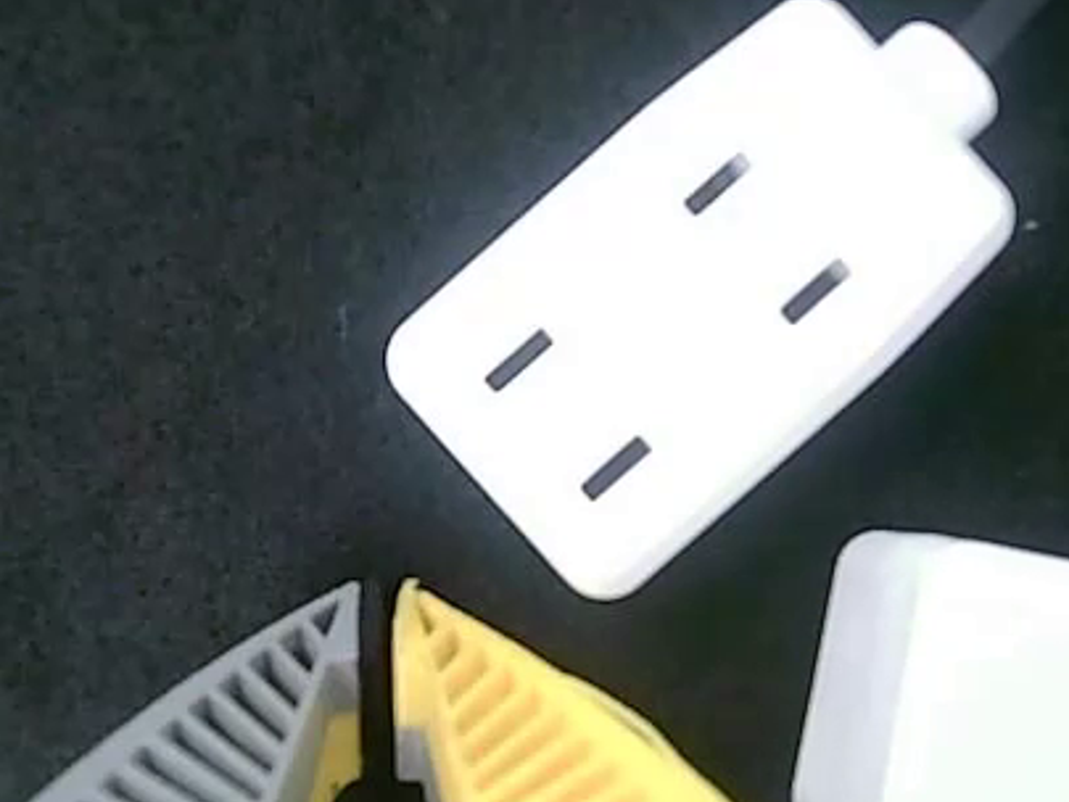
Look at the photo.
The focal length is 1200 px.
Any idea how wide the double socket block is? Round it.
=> 3 cm.
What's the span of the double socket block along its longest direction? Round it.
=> 6 cm.
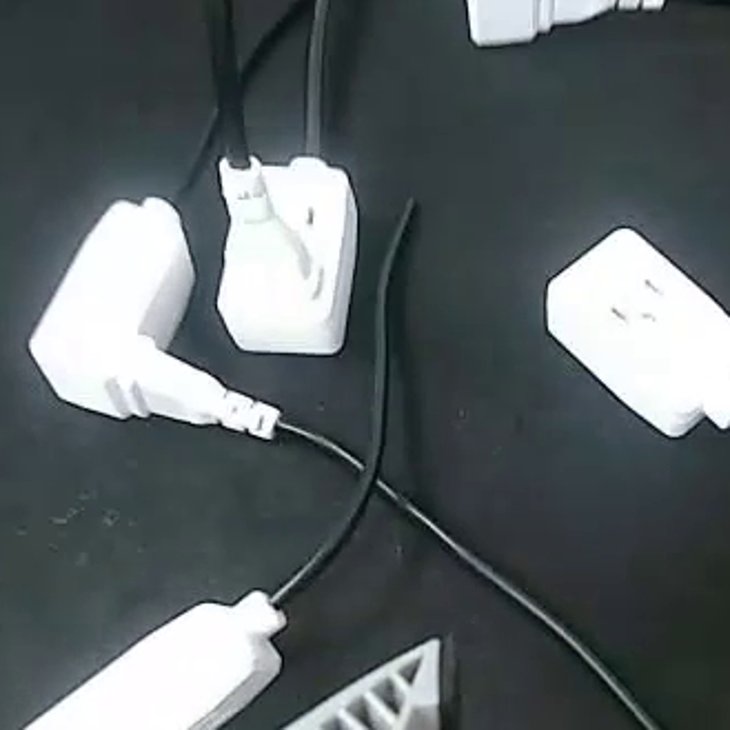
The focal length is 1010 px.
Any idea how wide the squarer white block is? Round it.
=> 3 cm.
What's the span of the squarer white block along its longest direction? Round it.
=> 5 cm.
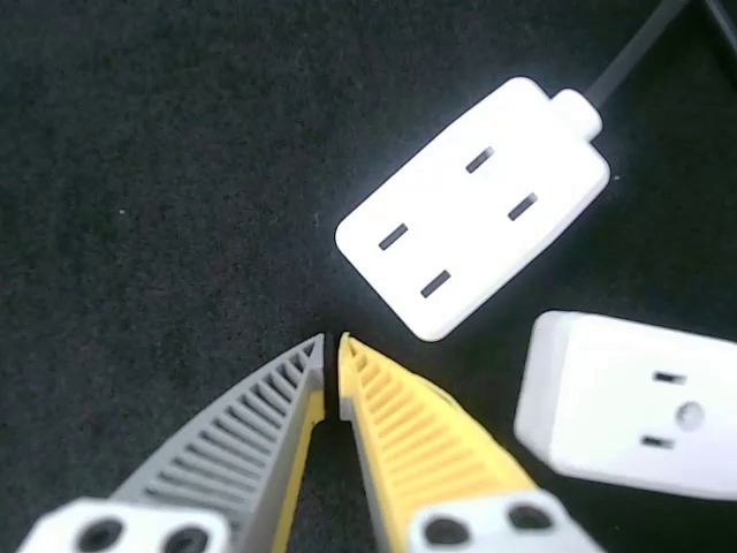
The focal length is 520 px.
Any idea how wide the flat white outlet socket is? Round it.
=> 3 cm.
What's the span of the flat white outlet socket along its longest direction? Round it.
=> 6 cm.
